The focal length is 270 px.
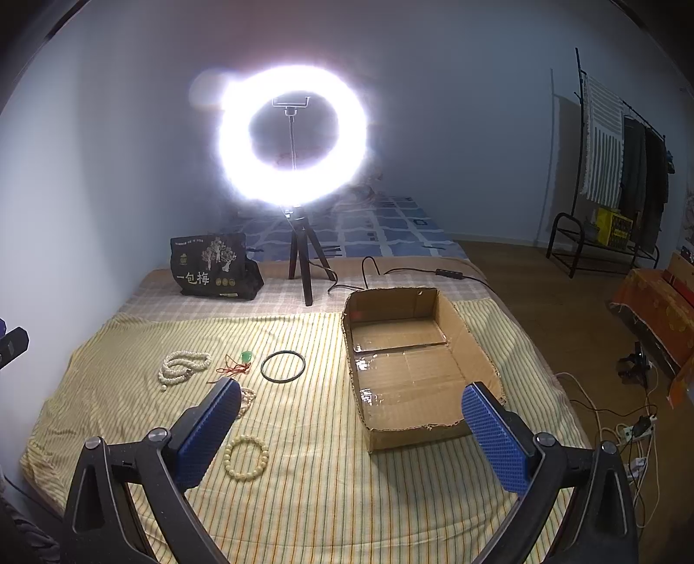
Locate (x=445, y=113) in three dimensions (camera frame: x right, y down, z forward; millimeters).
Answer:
(637, -1242, 1354)

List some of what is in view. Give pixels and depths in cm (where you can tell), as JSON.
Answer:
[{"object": "clothes rack", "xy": [616, 174]}, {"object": "cable", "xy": [417, 271]}, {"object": "open cardboard box", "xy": [412, 360], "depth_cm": 39.3}, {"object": "bracelet", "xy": [246, 458]}]

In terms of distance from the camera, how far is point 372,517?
20.6 cm

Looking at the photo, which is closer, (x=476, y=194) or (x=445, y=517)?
(x=445, y=517)

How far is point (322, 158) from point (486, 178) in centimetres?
165.2

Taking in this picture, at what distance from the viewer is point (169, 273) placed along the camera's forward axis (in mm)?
688

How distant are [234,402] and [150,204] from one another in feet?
2.912

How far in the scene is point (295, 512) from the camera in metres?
0.212

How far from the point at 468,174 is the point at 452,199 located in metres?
0.229

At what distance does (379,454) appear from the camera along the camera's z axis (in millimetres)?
273

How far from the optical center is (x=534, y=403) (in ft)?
0.987

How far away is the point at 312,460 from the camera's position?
0.879 ft

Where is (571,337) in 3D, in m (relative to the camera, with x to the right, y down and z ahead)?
(0.998, 0.159, 0.885)

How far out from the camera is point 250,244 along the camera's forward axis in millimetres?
908

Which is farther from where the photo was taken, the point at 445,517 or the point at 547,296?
the point at 547,296

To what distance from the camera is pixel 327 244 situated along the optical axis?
0.884m

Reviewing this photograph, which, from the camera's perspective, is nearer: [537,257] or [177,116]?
[177,116]

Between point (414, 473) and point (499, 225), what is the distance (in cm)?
202.1
